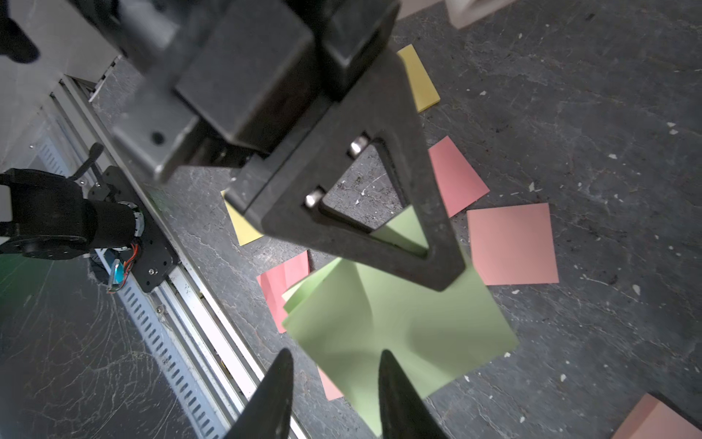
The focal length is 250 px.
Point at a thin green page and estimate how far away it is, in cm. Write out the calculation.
Pixel: (364, 311)
Endpoints: (322, 369), (475, 271)
Span in the image = sqrt((475 - 322)^2 + (369 - 271)^2) = 182 px
Physical span ≈ 7.9 cm
Distance = focal length * physical span / span in the image = 250 * 7.9 / 182 = 10.9 cm
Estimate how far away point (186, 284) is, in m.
0.356
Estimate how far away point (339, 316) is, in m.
0.107
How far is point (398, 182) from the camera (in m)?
0.096
